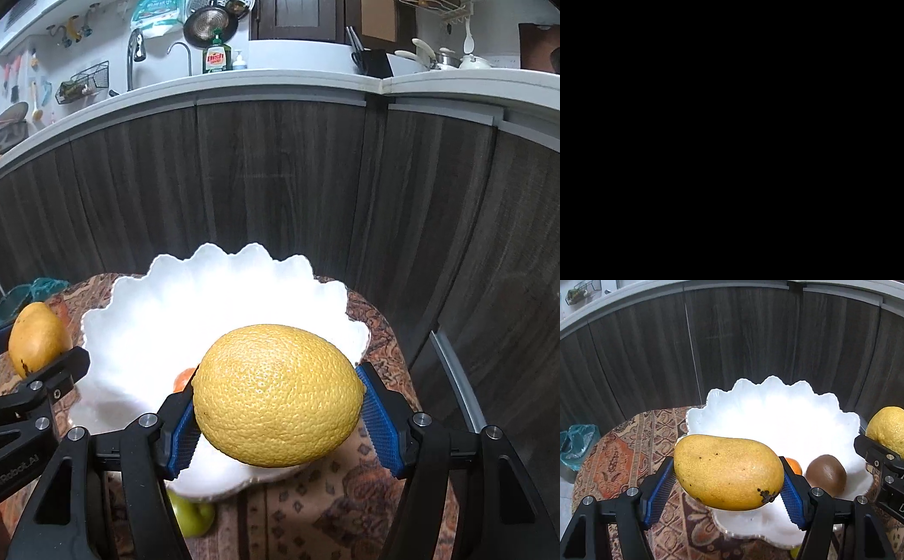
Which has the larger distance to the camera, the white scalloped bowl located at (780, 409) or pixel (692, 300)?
pixel (692, 300)
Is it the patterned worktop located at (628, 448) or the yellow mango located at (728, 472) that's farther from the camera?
patterned worktop
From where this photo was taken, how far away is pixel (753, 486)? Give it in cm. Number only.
8.2
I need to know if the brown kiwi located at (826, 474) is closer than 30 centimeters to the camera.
Yes.
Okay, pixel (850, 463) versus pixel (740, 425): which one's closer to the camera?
pixel (850, 463)
